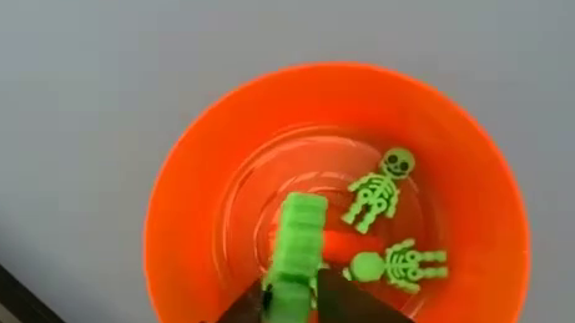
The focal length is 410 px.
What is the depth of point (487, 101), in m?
0.16
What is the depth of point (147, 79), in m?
0.18
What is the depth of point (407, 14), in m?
0.16
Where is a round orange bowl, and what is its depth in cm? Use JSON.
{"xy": [201, 178], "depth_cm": 15.2}
